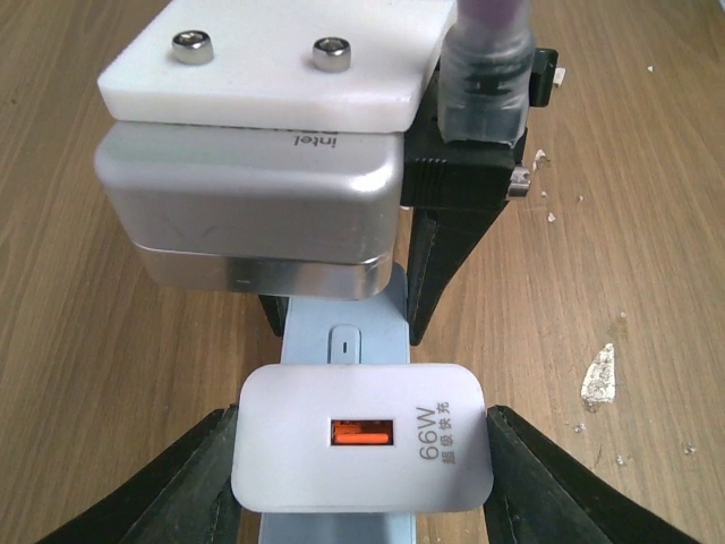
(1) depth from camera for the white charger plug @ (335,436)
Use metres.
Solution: Around 0.087m
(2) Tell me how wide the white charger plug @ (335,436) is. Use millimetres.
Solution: Around 27mm
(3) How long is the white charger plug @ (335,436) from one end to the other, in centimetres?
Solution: Around 4.9cm
